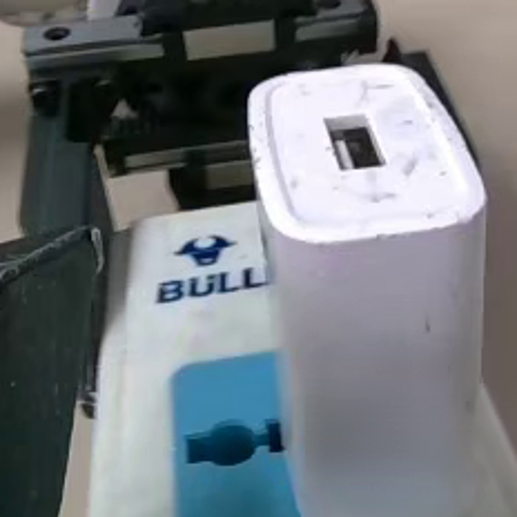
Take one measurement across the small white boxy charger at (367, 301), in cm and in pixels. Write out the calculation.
Real size ≈ 2.3 cm
Edge pixels: (276, 312), (482, 289)
Size in pixels = √((482 − 276)² + (312 − 289)²) = 207 px
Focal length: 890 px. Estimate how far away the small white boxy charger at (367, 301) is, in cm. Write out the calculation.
Distance = focal length × real size / size in pixels = 890 × 2.3 / 207 = 9.9 cm
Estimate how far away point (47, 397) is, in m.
0.088
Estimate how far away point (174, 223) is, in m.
0.166
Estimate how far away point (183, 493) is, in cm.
11.7
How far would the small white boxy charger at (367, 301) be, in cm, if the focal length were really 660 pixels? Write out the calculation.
Distance = focal length × real size / size in pixels = 660 × 2.3 / 207 = 7.3 cm
